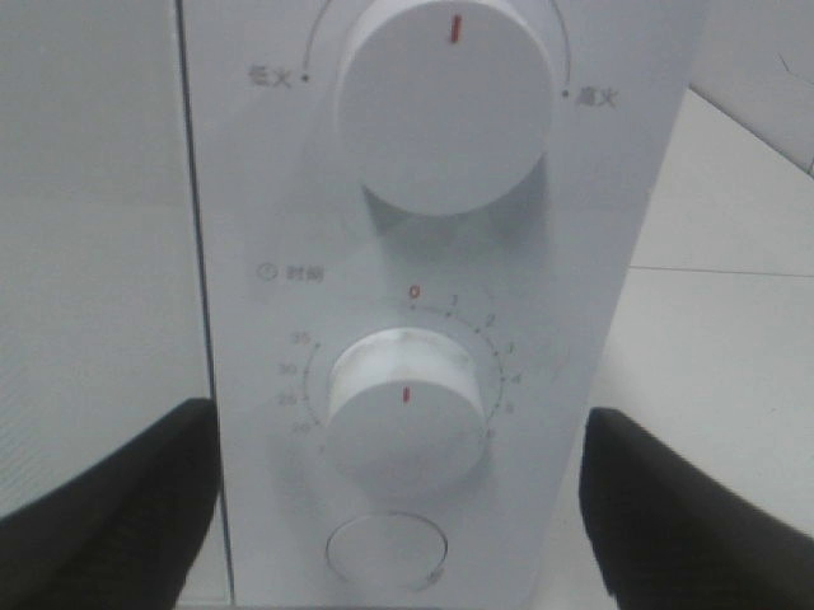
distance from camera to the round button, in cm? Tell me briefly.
Depth: 17.0 centimetres.
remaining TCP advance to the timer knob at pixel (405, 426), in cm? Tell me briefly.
About 1.1 centimetres.
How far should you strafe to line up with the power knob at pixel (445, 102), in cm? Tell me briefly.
Estimate: 0.6 centimetres right.
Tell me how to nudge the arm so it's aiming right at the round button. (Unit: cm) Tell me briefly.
You'd go 0.6 centimetres left and 5.5 centimetres down.
